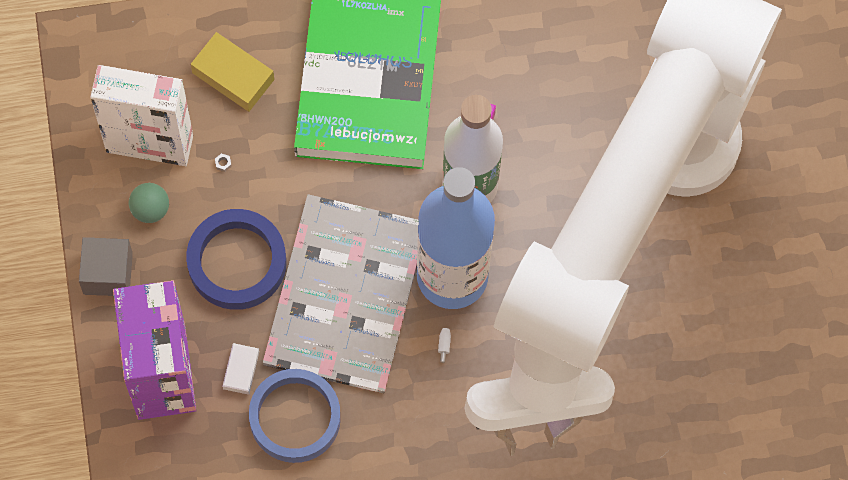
Operator: Looking at this photo, what's the depth of the block located at (104, 265)?
Robot: 2.90 m
Operator: Find which of pixel (64, 316) and pixel (295, 364) lies farther from the camera.
Robot: pixel (64, 316)
Operator: Tell me the distance between the camera and the bottle located at (454, 242).
Robot: 2.75 m
Operator: Tell me the distance from the viewpoint to pixel (293, 301).
Robot: 2.93 m
Operator: what depth is pixel (185, 148) at
Robot: 2.95 m
Operator: If I drew a straight line from the block located at (104, 265) to the bottle located at (454, 242), how long would it be?
Robot: 0.39 m
Operator: Is the camera more than 5 m away from pixel (67, 273)? Return a boolean.
Robot: false
